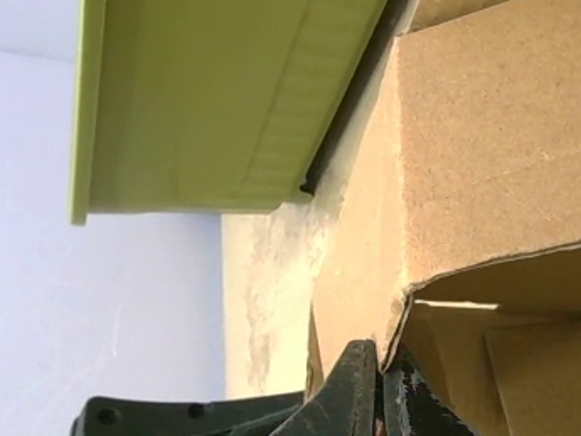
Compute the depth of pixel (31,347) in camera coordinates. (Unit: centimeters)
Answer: 74.3 cm.
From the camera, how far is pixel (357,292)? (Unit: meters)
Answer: 0.147 m.
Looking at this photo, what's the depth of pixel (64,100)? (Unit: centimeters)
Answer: 85.8 cm.
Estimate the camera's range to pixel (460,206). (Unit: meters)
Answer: 0.099 m.
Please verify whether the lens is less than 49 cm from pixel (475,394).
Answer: Yes.
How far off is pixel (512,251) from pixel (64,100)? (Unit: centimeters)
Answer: 83.5 cm.
